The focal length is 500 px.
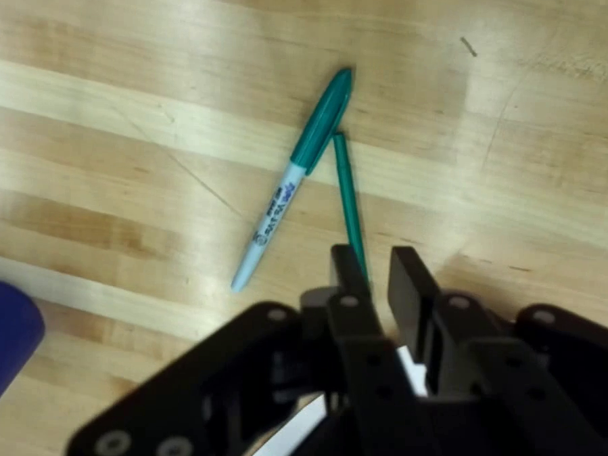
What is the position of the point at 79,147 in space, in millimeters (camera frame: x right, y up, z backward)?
(-130, 46, -283)

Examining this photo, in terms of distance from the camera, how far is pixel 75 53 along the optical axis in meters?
0.26

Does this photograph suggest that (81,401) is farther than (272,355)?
Yes

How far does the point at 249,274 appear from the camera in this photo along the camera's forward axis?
29.6cm

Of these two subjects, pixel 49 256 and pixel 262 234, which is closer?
pixel 262 234

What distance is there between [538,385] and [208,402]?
0.06 metres

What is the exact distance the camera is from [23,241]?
319 millimetres

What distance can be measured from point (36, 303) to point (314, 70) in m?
0.25

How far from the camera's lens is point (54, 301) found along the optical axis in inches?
13.28

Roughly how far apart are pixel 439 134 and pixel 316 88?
0.07 meters

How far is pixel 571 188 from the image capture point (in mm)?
252

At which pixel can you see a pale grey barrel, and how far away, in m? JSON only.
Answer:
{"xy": [292, 176], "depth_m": 0.260}

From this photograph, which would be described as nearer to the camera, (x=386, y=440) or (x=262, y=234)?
(x=386, y=440)

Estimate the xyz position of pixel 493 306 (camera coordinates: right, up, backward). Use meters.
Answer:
(0.108, -0.045, -0.288)

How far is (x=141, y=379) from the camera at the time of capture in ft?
1.17

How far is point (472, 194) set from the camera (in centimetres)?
26.1

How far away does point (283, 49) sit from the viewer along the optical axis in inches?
9.57

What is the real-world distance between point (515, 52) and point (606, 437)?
0.584 ft
